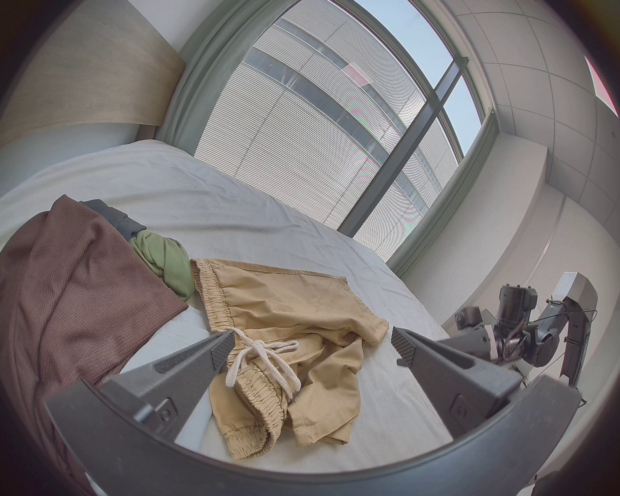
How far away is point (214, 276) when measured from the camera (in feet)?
0.777

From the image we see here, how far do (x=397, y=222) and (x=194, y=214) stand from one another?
178.4cm

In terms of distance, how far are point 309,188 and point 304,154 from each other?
26.2 cm

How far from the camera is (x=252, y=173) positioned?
1054 millimetres

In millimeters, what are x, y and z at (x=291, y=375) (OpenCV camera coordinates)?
(-19, 135, 151)

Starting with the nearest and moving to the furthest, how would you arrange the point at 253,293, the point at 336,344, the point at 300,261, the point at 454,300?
the point at 253,293 → the point at 336,344 → the point at 300,261 → the point at 454,300

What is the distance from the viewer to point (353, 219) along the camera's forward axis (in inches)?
58.63

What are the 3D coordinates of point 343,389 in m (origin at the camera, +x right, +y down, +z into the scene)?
(0.053, 0.217, 0.206)

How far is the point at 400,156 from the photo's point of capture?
124.2 cm

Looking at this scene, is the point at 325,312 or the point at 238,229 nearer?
the point at 325,312

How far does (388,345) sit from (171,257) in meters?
0.526

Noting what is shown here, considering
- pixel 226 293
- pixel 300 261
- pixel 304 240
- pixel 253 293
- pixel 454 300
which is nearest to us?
pixel 226 293

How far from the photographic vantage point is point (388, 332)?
17.78 inches

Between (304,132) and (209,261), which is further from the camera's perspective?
(304,132)

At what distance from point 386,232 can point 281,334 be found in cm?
170.5

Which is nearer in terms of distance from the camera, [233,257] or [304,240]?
[233,257]

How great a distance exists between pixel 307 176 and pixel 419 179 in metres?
1.181

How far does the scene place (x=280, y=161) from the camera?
42.44 inches

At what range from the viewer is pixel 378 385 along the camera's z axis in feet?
0.874

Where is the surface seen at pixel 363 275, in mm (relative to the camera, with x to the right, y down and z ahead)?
(255, 132, 768)

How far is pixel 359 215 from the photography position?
4.729ft

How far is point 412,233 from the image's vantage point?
1.698m

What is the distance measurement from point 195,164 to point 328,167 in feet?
3.019
